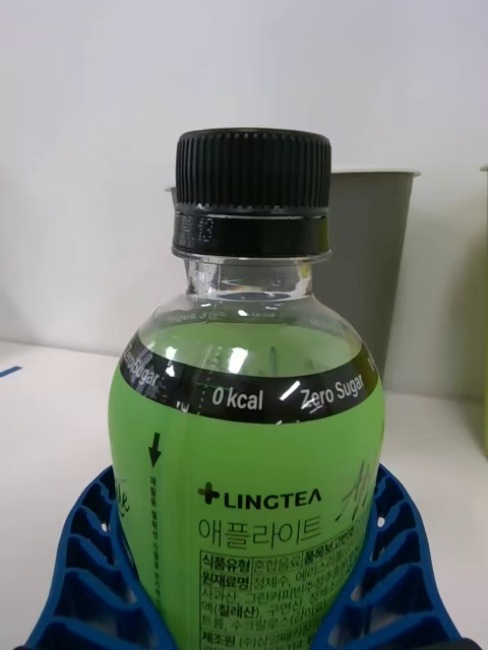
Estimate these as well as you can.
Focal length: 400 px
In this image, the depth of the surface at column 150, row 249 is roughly 528 mm.
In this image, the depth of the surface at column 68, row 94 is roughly 497 mm.
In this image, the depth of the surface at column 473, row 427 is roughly 379 mm.
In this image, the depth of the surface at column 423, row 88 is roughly 362 mm.
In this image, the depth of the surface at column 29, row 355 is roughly 637 mm.
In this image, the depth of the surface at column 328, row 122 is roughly 399 mm.
